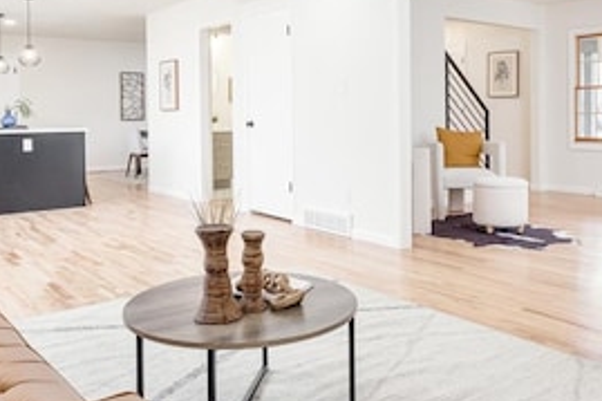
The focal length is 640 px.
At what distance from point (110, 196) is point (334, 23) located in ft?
14.1

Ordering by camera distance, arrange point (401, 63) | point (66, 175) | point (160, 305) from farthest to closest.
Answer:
point (66, 175)
point (401, 63)
point (160, 305)

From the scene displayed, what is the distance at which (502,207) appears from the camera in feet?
18.3

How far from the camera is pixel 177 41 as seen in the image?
7.94 metres

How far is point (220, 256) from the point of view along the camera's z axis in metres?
2.14

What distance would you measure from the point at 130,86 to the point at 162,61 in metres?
3.62

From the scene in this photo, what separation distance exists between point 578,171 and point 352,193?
3851 millimetres

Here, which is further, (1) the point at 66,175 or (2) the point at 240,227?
(1) the point at 66,175

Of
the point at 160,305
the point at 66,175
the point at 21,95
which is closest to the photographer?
the point at 160,305

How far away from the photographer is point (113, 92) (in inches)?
454

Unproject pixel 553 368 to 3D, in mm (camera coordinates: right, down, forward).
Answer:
(1081, 699, 2799)

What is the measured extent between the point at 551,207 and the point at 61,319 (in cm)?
526

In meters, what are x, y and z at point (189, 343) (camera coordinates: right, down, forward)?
(-0.33, 0.41, 1.96)

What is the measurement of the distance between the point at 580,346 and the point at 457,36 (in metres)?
6.79

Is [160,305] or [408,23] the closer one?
[160,305]

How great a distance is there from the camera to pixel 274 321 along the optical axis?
2.17 metres

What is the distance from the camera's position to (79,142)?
24.6 ft

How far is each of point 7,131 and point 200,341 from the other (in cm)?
605

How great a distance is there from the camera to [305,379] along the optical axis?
2.78 metres

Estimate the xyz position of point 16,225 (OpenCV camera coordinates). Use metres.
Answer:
(-2.82, 0.21, 6.48)

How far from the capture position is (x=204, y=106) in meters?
7.56

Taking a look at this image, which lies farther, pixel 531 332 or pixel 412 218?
pixel 412 218

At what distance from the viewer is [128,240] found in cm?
561
